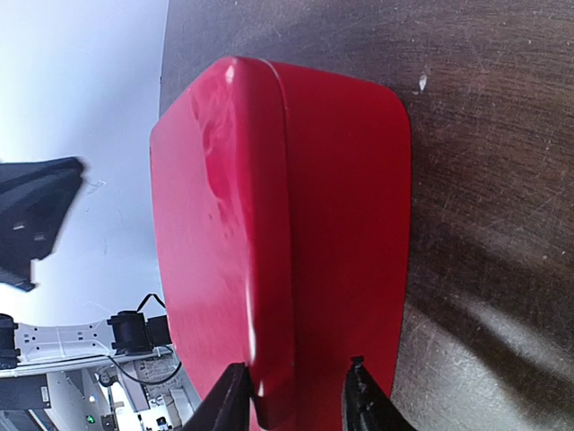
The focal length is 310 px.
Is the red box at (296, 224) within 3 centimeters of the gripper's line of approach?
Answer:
Nope.
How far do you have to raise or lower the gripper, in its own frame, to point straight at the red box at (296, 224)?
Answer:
Up 5.4 centimeters.
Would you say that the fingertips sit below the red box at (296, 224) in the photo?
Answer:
Yep.
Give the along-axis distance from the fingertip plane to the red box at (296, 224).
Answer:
About 0.6 centimeters.
